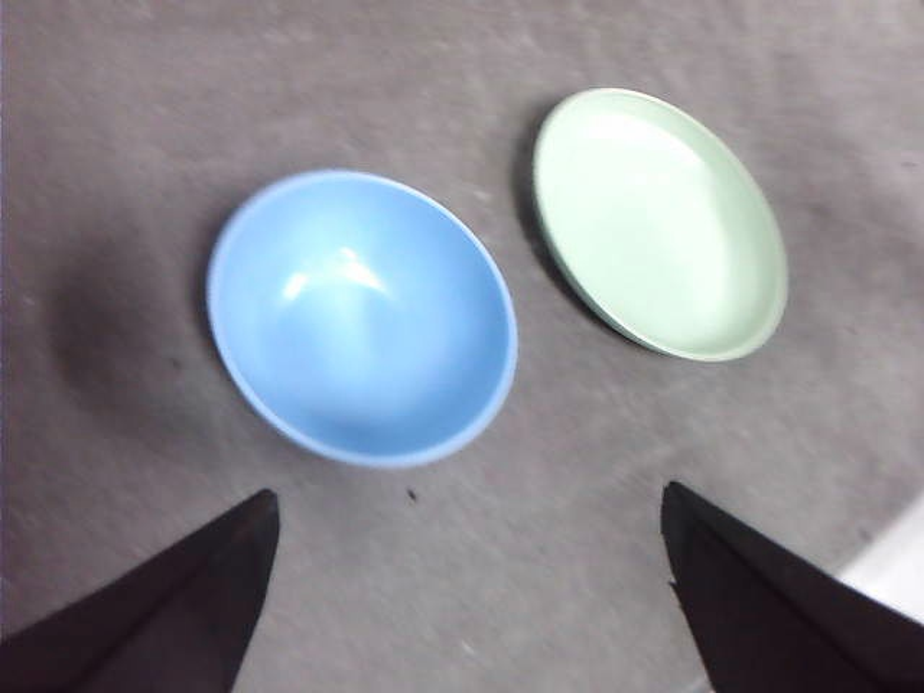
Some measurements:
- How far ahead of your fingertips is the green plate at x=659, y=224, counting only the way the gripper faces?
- 0.360 m
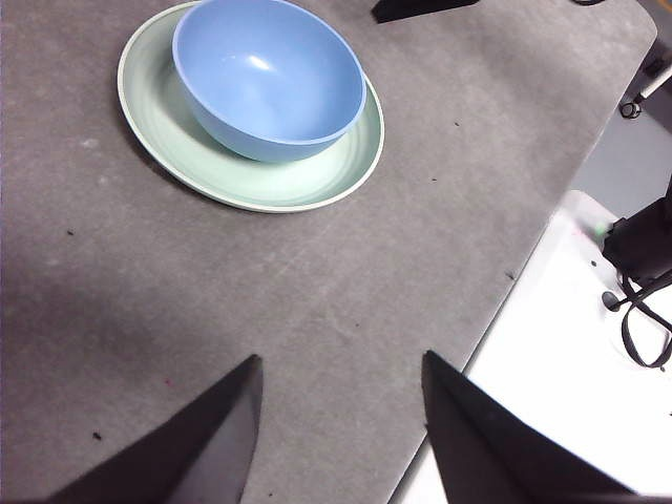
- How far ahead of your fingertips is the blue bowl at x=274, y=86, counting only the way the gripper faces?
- 0.317 m
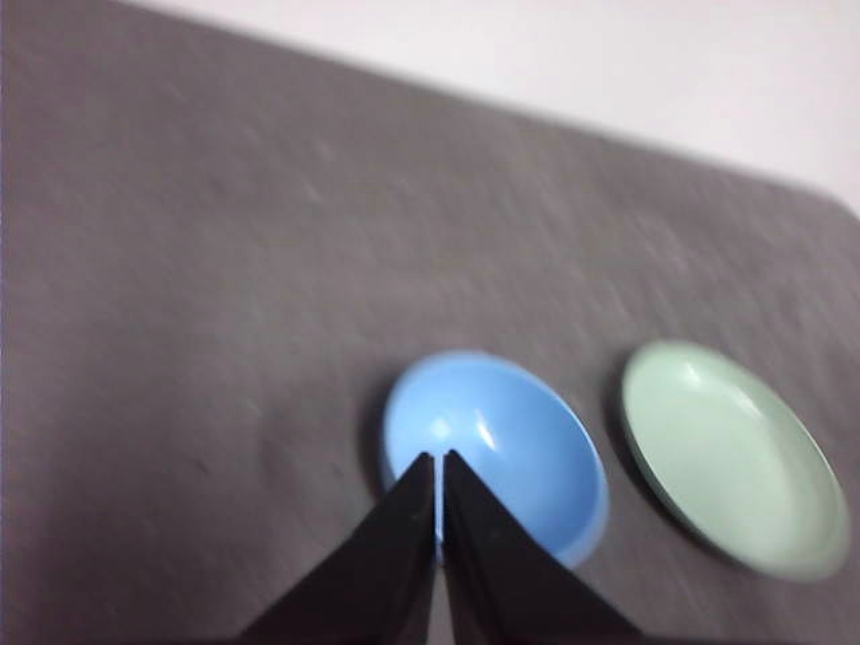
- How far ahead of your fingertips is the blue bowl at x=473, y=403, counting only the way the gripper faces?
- 0.250 m
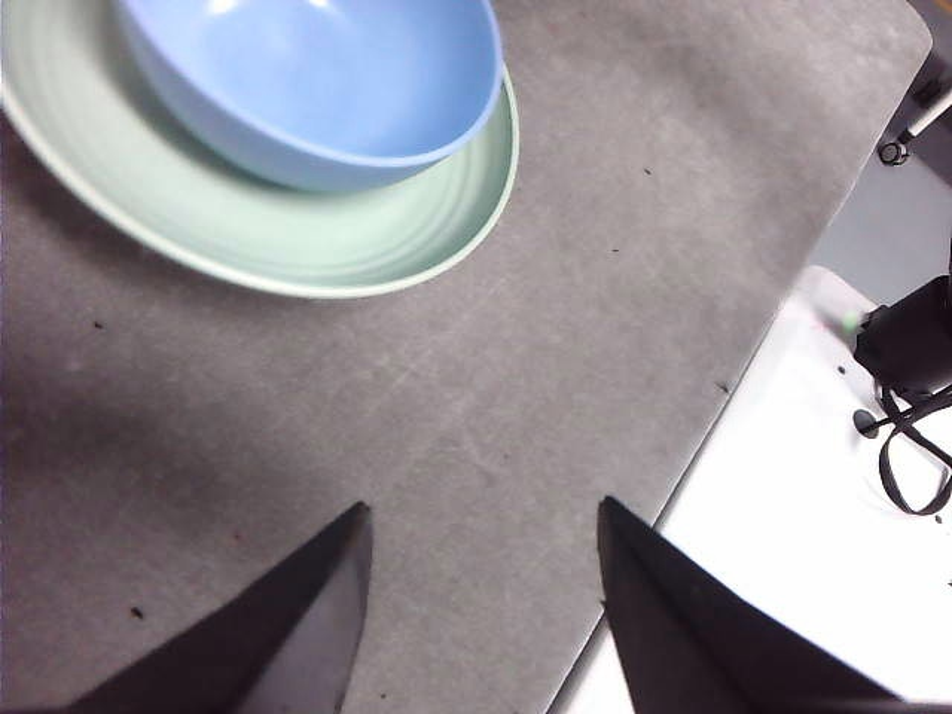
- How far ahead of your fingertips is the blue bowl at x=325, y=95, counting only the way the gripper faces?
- 0.264 m
